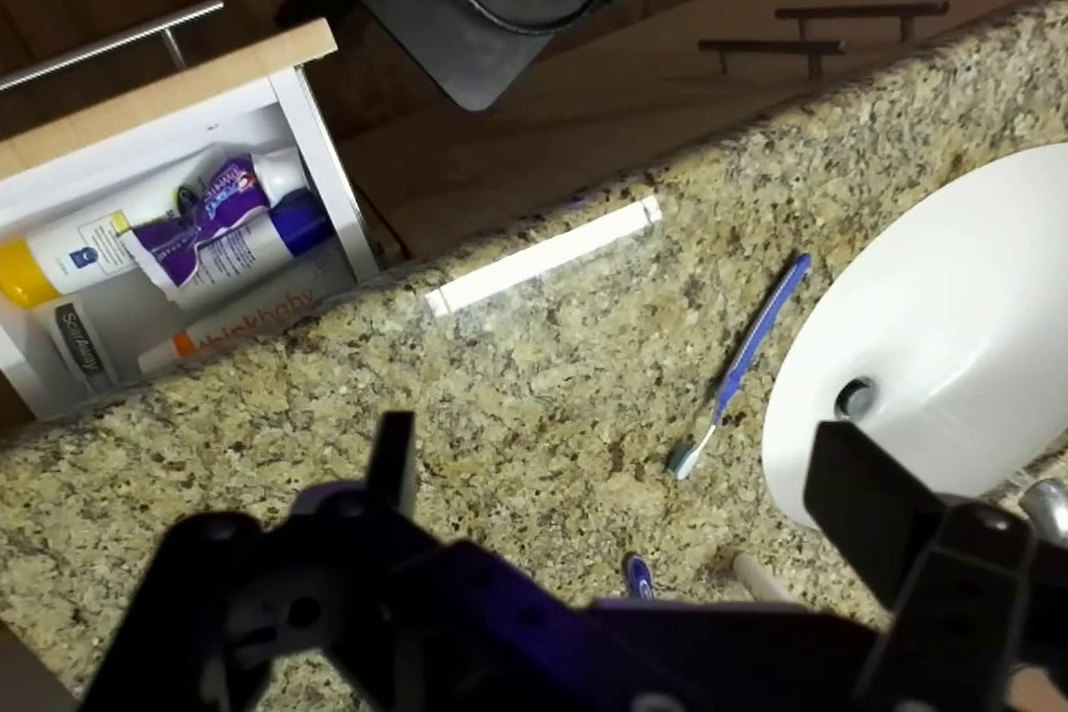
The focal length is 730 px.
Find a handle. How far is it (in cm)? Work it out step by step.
Pixel: (786, 285)
Endpoints: (714, 410), (805, 253)
Size in pixels = sqrt((805 - 714)^2 + (410 - 253)^2) = 181 px
Physical size ≈ 12.9 cm
Depth = focal length * physical size / size in pixels = 730 * 12.9 / 181 = 52.0 cm
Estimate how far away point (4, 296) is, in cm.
47.5
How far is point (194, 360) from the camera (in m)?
0.437
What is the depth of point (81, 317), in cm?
50.6
